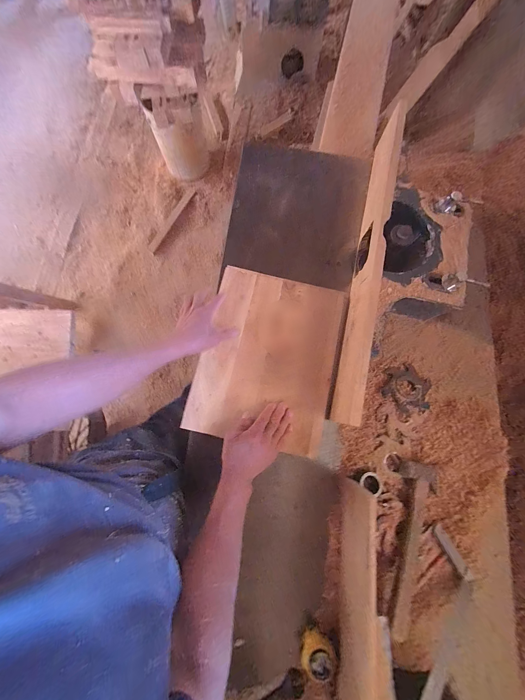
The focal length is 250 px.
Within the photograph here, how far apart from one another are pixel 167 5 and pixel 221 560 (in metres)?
1.715

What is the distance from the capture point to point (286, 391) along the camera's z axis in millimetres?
547

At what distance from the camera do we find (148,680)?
0.651ft

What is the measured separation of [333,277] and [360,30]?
36.25 inches

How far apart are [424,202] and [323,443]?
572 mm

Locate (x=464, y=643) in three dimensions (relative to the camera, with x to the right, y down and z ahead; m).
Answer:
(0.376, 0.546, 0.463)

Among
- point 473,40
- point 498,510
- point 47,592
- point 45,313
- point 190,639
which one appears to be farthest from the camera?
point 473,40

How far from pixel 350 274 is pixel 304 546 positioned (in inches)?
24.27

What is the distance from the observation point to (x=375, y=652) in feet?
1.196

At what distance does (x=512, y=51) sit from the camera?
1.248 meters

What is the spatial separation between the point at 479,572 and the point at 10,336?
116.0 cm

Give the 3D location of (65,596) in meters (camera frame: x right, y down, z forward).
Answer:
(-0.144, 0.180, 0.182)

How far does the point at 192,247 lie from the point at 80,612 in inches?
60.34

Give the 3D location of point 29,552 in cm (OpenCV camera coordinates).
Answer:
(-18.2, 15.8, 19.4)

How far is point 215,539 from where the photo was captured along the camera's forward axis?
14.49 inches

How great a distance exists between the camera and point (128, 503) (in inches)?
12.49

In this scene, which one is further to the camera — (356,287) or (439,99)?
(439,99)

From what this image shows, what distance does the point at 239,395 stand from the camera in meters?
0.542

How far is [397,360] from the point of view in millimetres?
585

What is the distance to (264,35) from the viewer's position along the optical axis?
1618mm

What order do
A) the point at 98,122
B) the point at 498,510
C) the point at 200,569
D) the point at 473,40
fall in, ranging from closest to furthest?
the point at 200,569
the point at 498,510
the point at 473,40
the point at 98,122

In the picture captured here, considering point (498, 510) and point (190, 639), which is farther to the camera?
point (498, 510)
